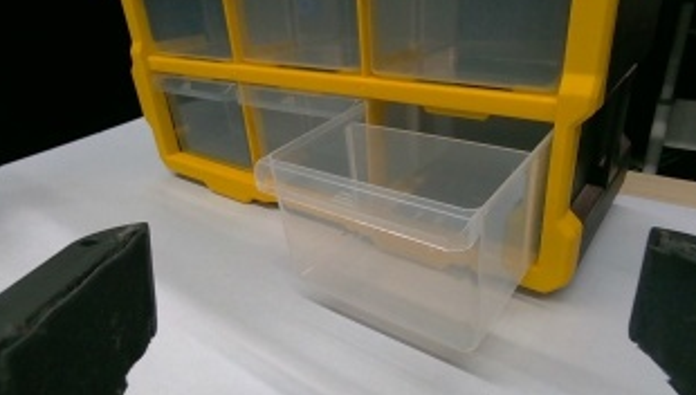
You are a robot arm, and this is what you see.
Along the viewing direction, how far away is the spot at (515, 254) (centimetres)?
24.5 centimetres

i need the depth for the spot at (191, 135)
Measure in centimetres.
46.6 centimetres

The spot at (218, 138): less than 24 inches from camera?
yep

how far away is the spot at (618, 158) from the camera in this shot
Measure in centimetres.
32.7 centimetres

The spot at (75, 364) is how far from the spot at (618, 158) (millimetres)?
344 millimetres

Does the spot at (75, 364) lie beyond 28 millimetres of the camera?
yep

